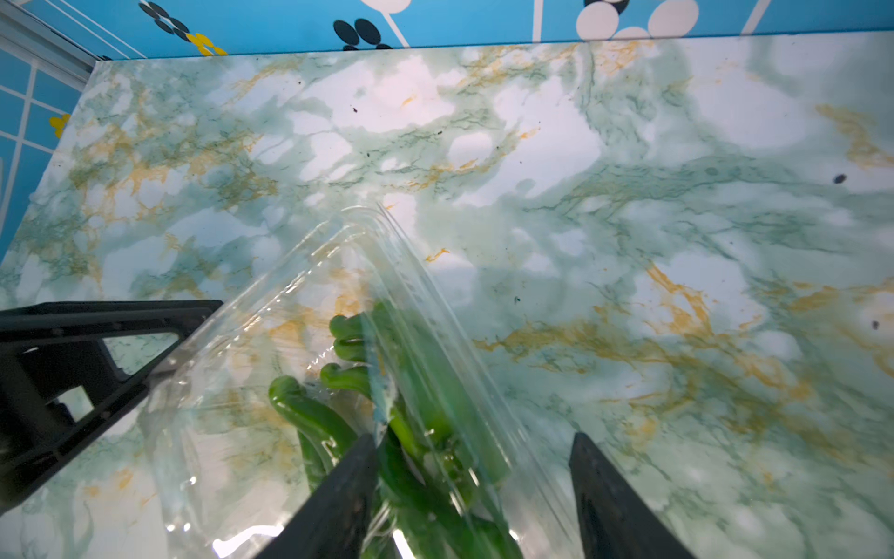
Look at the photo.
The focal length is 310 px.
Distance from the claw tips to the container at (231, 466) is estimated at 0.18 m.
